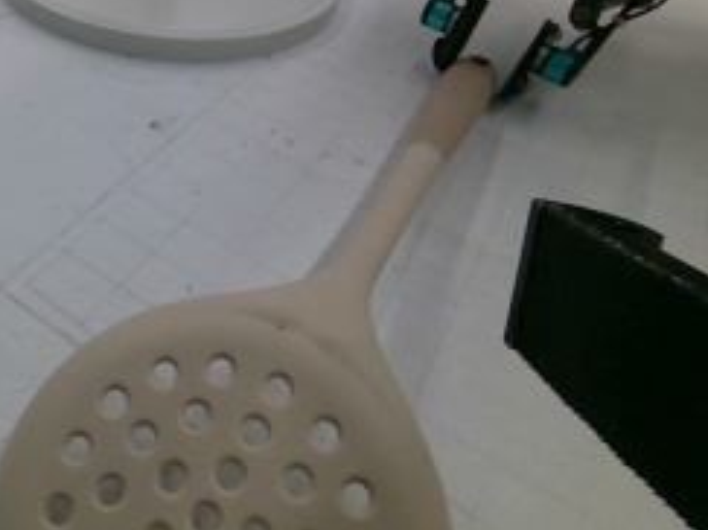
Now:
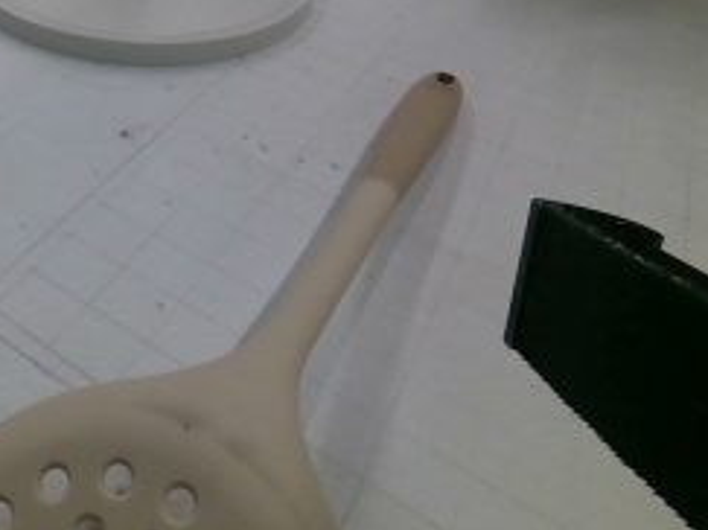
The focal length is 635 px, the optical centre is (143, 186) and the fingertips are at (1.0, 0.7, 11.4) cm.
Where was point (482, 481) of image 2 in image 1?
[503, 466]
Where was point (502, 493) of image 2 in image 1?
[523, 478]
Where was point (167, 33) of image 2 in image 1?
[196, 30]
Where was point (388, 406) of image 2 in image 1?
[414, 391]
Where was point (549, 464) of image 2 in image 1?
[568, 452]
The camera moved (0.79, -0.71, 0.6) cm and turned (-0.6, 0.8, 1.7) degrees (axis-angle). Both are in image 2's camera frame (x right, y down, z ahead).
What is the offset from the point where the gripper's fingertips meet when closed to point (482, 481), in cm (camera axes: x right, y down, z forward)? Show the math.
Match in image 1: (503, 466)
Lens distortion: small
Corrected for the turn = (503, 466) rotated by (0.6, -0.8, -1.7) degrees = (498, 445)
Disparity in y = 445 - 481 = -36 px
Pixels from centre = 445 - 186 = 259 px
Depth = (focal length * move down - pixels from centre * move ahead) / disparity = (635 * (-0.71) - 259 * 0.6) / (-36) = (-450.85 - 155.4) / (-36) = -606.25 / (-36) = 16.8 cm
Right of the camera ≈ 9.1 cm
Down from the camera ≈ 7.9 cm
Offset = (right, down, depth) - fingertips = (9.1, 7.9, 16.8) - (1.0, 0.7, 11.4) = (8.1, 7.2, 5.4) cm
Between the fingers? no
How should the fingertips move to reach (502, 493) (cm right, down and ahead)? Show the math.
Match in image 1: (523, 478)
Lens distortion: small
Corrected for the turn = (523, 478) rotated by (0.6, -0.8, -1.7) degrees = (518, 457)
Disparity in y = 457 - 493 = -36 px
Pixels from centre = 457 - 186 = 271 px
Depth = (focal length * move down - pixels from centre * move ahead) / disparity = (635 * (-0.71) - 271 * 0.6) / (-36) = (-450.85 - 162.6) / (-36) = -613.45 / (-36) = 17.0 cm
Right of the camera ≈ 9.7 cm
Down from the camera ≈ 8.4 cm
Offset = (right, down, depth) - fingertips = (9.7, 8.4, 17.0) - (1.0, 0.7, 11.4) = (8.7, 7.7, 5.6) cm
Between the fingers? no
